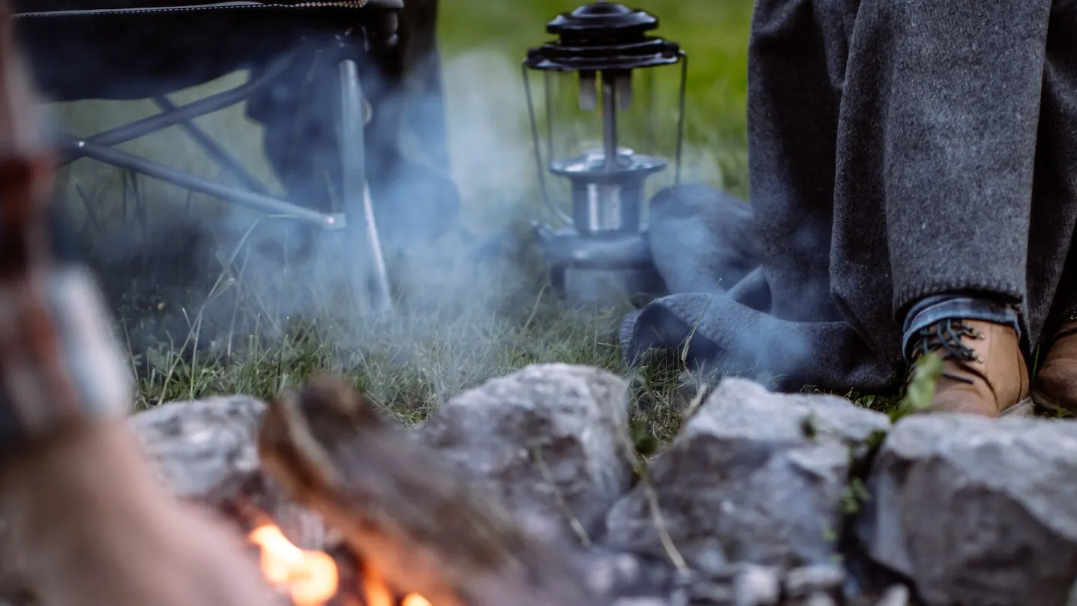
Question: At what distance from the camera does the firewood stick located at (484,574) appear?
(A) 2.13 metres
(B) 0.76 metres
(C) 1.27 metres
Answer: C

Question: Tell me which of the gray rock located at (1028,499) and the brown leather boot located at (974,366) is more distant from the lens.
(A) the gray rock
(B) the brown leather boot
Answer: B

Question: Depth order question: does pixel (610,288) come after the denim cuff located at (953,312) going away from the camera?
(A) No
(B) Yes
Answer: B

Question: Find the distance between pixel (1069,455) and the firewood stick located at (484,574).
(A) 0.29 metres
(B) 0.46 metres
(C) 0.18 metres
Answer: B

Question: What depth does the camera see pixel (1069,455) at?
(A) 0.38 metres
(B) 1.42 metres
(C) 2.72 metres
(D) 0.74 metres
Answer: B

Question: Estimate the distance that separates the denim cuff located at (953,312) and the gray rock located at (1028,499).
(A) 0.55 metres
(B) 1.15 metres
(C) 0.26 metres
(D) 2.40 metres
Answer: A

